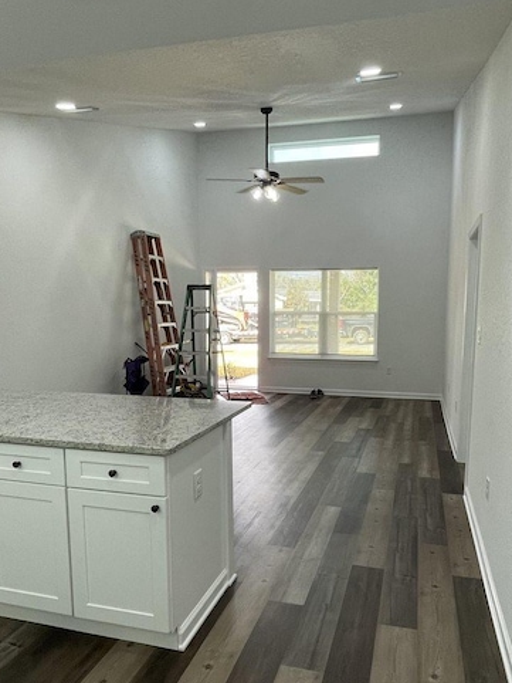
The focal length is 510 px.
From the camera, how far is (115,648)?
2098mm

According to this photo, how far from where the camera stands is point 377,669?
1.90 meters

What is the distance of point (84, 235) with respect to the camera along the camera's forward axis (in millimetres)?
5873

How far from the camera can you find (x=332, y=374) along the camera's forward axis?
7558 millimetres

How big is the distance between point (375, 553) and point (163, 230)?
18.5ft

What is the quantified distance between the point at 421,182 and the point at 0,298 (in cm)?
534

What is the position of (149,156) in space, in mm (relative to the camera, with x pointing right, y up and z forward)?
(-1369, 2407, 6951)

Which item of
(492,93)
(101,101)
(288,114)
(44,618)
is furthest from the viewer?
(288,114)

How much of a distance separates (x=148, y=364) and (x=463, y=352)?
420 cm

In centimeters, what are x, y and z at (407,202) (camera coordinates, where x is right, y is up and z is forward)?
(213, 191, 698)

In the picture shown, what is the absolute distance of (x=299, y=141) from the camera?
7374 millimetres

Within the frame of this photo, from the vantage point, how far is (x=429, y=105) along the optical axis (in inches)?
241

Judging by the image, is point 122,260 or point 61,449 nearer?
point 61,449

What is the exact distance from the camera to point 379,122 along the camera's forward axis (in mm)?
6993

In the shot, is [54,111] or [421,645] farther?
[54,111]

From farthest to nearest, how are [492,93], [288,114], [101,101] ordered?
[288,114], [101,101], [492,93]

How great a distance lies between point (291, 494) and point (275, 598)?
1.29 m

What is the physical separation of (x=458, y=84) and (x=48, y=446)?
4.86 meters

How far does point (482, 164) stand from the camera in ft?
11.2

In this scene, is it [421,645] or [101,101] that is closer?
[421,645]

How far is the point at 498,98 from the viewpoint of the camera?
9.80ft

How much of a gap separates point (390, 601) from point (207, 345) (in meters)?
5.94

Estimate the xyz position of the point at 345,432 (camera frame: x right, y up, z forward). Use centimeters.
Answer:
(98, -100, 537)
